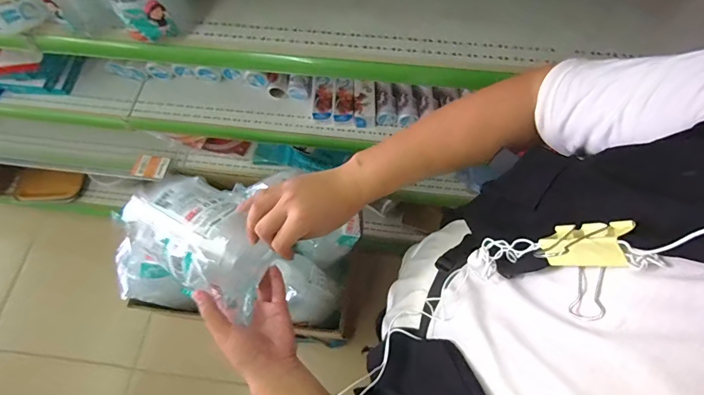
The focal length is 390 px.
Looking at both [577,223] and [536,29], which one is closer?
[577,223]

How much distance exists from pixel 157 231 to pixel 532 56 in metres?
0.627

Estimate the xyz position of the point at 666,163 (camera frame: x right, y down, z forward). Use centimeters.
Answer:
(19.5, -2.1, 22.9)

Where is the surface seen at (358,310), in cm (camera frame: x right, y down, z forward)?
(3.1, 47.9, 165.2)

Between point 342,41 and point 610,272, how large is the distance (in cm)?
56.5

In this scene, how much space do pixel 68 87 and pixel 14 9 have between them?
0.421 meters

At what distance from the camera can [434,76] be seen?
2.083ft

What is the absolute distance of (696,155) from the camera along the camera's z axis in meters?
0.217

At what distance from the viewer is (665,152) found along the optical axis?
9.23 inches

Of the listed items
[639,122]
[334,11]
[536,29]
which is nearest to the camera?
[639,122]

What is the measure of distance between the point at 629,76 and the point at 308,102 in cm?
76.6

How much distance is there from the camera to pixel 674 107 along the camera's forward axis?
26.2cm

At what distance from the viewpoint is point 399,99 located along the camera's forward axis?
0.907 metres

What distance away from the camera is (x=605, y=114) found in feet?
1.047

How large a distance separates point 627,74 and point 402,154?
0.225m

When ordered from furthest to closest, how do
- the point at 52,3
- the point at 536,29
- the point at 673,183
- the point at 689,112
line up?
the point at 536,29, the point at 52,3, the point at 689,112, the point at 673,183

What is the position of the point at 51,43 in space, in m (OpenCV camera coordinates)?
(-0.554, -0.285, 0.745)

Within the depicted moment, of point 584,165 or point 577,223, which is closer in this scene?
point 577,223

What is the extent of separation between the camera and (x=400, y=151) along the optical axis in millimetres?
447

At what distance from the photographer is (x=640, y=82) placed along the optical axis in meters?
0.298

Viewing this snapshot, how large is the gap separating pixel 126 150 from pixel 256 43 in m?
0.919

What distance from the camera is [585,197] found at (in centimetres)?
25.9

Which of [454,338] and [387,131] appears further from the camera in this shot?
[387,131]
